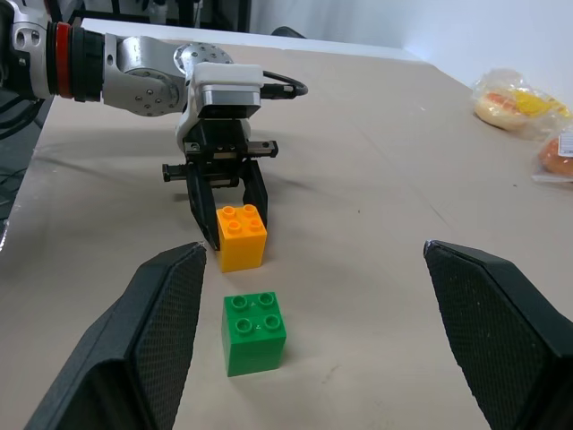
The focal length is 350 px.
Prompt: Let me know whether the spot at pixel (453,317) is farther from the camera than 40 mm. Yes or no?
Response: yes

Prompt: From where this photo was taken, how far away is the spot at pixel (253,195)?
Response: ~29.7 cm

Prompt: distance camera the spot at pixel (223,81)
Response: ~23.9 cm

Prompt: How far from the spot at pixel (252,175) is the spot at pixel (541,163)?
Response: ~45.1 cm

